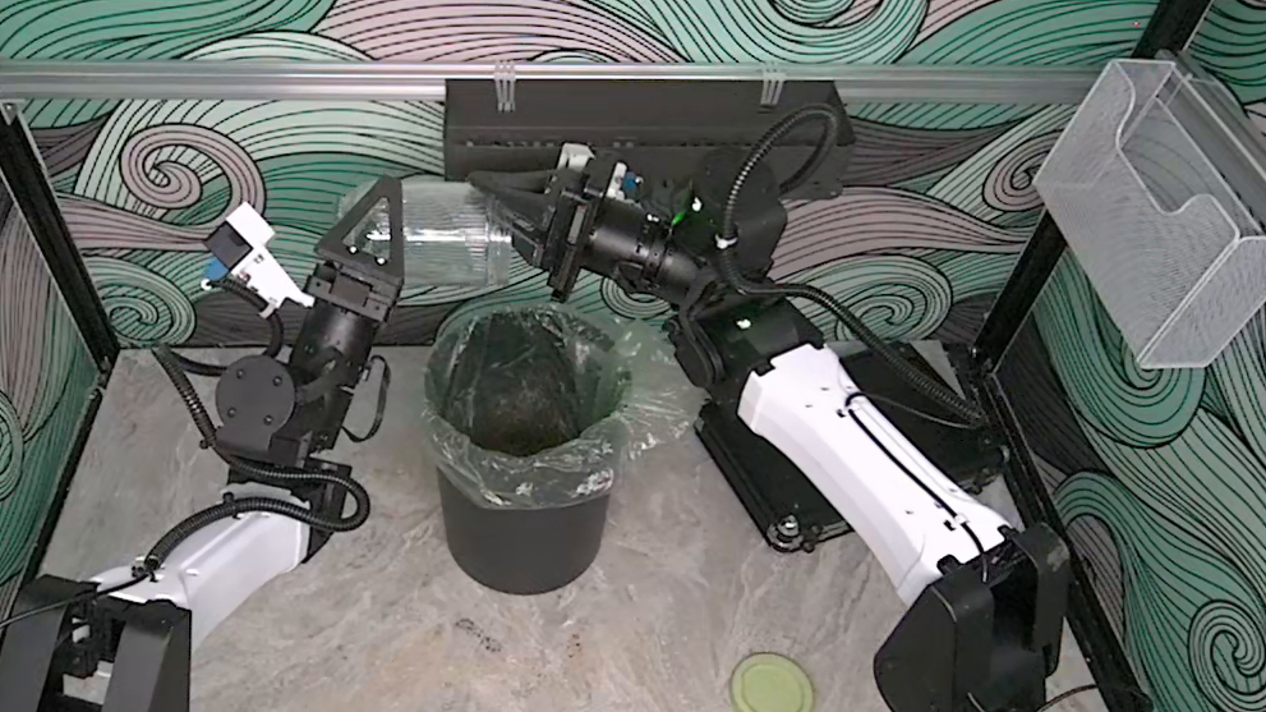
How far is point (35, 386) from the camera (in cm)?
110.5
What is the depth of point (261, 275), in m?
0.701
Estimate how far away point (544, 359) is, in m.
0.964
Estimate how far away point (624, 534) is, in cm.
105.5
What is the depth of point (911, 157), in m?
1.060
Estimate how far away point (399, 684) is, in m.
0.938
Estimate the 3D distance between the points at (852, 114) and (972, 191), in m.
0.199
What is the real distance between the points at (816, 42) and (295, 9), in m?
0.534
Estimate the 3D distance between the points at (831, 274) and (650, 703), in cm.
61.0
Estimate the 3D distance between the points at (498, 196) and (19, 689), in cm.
44.2
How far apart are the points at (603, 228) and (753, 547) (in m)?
0.507
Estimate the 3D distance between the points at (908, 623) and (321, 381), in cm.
40.0
